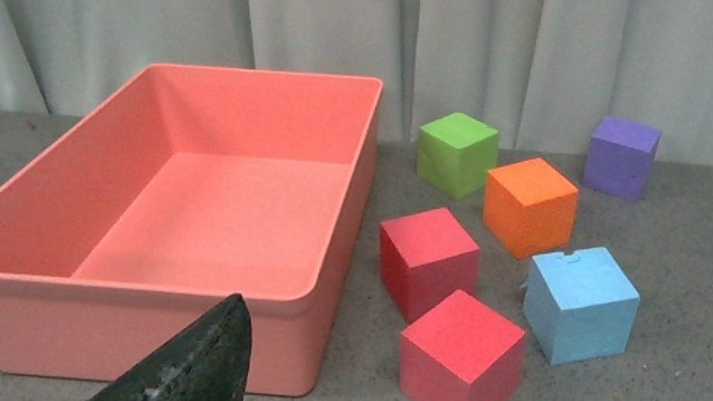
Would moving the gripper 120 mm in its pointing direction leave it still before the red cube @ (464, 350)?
yes
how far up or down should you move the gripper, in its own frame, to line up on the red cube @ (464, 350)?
down 206 mm
